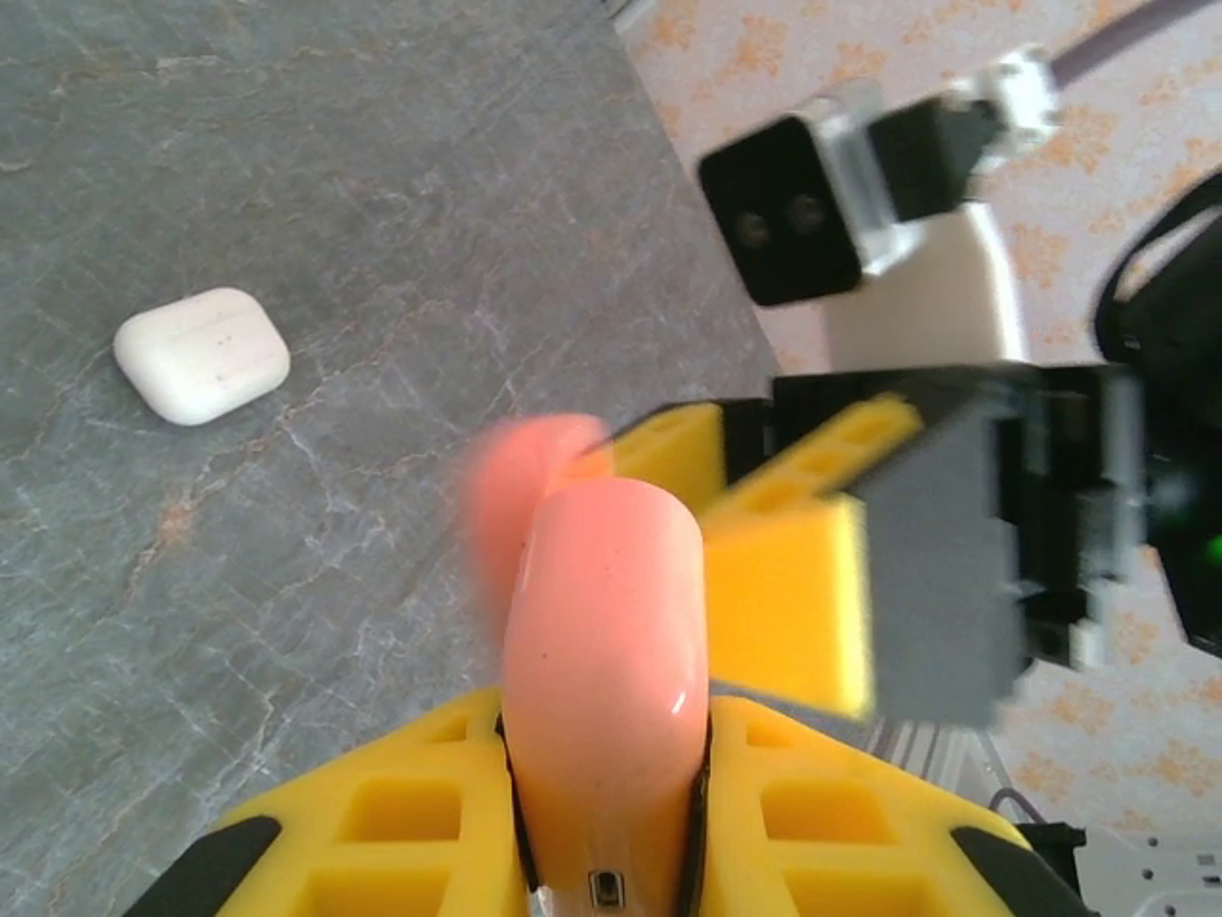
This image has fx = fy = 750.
I need to know which of the closed white case at (201, 352) and the pink charging case at (600, 591) is farther from the camera.
Answer: closed white case
I'm about to grab the closed white case at (201, 352). How wide is it, in inches?
Answer: 2.3
